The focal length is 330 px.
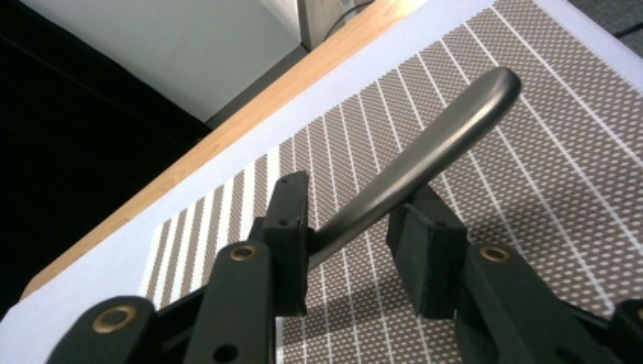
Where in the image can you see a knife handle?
(425, 160)

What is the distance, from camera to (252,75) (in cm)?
174.3

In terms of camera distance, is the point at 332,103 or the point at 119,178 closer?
the point at 332,103

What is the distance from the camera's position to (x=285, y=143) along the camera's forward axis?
0.212 metres

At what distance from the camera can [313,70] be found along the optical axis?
0.907 ft

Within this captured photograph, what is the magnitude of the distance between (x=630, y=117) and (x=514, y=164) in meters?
0.033

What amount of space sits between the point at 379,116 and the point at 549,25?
78 millimetres

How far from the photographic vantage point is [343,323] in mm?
127

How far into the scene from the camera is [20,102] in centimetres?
114.9

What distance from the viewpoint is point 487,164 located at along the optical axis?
121 mm

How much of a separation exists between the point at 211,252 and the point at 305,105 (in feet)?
0.369

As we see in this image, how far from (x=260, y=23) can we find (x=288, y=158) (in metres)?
1.554

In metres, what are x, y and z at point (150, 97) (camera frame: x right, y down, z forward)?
(-0.873, -0.430, 1.685)

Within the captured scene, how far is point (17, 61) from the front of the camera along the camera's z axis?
106.7 centimetres

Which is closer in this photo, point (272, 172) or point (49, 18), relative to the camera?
point (272, 172)

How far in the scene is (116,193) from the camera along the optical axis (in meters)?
1.451

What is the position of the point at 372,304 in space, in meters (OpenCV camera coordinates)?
(0.019, 0.046, 0.123)

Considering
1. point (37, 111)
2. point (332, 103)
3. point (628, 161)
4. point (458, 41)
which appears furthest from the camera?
point (37, 111)
